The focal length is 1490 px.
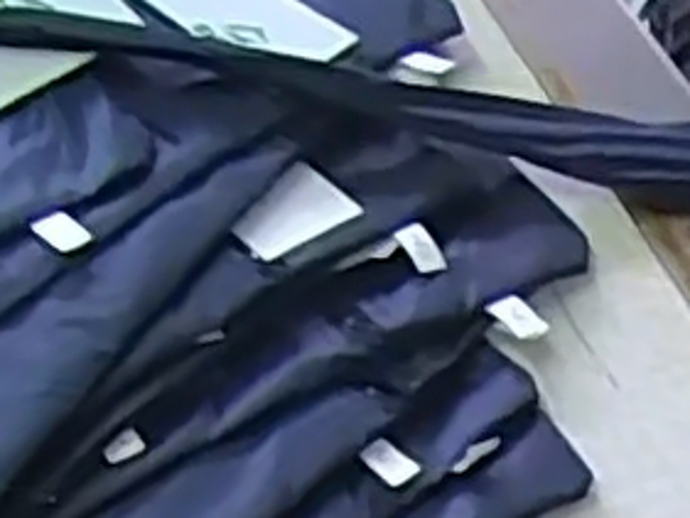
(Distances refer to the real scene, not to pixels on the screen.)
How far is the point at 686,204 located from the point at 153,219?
0.576 feet

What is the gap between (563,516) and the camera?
0.407 m

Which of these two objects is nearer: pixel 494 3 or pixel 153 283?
pixel 153 283

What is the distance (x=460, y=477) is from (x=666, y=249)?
11.8 cm

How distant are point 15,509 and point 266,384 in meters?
0.076

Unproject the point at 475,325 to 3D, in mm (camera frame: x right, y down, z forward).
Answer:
(38, 20, 439)

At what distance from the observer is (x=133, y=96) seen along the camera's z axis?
46.2 cm

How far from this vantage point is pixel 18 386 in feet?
1.295

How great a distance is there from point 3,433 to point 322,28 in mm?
184

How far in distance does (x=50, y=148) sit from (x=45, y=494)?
112 mm

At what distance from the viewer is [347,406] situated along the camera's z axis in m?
0.412

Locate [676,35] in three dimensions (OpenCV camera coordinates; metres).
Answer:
(0.323, -0.217, 1.477)

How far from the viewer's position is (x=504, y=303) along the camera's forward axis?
0.439m

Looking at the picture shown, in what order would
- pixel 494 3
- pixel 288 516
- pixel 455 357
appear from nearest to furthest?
pixel 288 516 < pixel 455 357 < pixel 494 3

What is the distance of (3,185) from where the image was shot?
17.23 inches

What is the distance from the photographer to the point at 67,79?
0.461 meters

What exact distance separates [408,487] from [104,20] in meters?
0.179

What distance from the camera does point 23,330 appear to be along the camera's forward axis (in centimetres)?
40.5

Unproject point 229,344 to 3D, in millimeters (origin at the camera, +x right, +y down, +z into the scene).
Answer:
(-32, 24, 417)

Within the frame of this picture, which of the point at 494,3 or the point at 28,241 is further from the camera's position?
the point at 494,3

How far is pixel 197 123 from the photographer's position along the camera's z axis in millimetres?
459

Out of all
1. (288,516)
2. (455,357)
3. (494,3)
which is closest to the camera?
(288,516)
